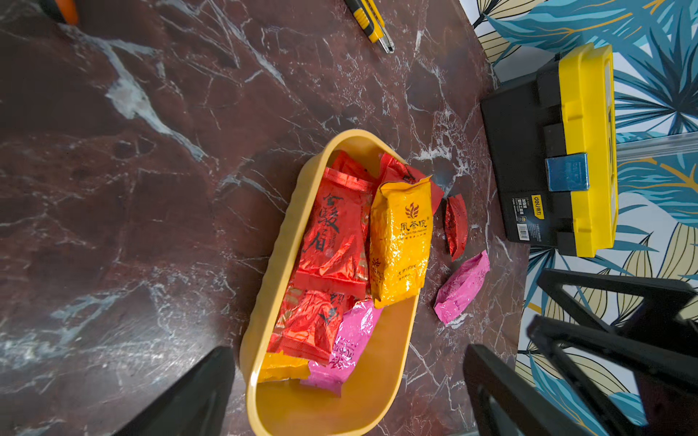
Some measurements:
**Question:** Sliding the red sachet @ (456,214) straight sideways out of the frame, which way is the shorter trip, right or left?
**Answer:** Right.

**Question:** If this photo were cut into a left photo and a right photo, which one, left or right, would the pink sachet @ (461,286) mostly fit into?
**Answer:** Right.

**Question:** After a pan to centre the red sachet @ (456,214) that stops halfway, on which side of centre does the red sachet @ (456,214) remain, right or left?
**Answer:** Right.

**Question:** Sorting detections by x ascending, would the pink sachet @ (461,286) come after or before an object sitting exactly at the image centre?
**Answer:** After.

